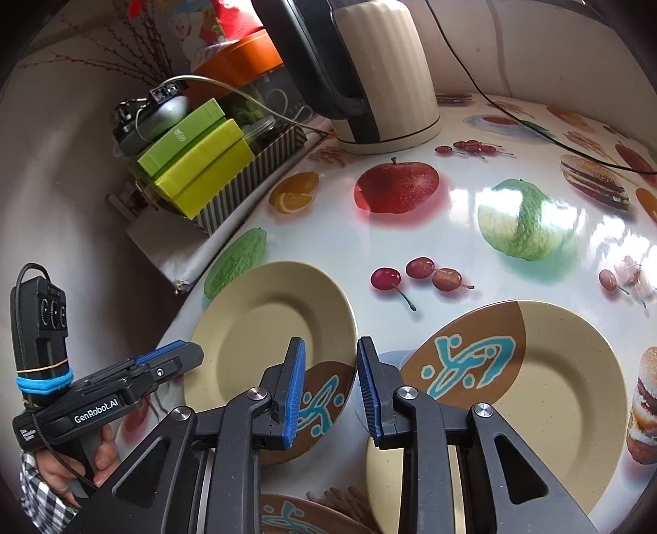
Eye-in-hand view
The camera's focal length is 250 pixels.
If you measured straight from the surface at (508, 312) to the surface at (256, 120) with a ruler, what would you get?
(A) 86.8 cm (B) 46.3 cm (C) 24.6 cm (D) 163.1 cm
B
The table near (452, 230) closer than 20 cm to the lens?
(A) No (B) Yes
B
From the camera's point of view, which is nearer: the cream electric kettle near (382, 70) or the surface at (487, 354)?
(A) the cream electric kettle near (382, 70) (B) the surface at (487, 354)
B
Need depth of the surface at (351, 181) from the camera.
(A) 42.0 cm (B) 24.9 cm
B
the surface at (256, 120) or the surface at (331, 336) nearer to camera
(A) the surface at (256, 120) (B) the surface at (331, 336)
B
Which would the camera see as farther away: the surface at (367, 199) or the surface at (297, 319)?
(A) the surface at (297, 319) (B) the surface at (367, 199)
B
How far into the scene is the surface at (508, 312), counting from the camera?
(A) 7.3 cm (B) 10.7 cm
B
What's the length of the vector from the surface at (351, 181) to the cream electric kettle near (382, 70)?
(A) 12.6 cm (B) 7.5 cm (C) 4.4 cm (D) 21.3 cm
A
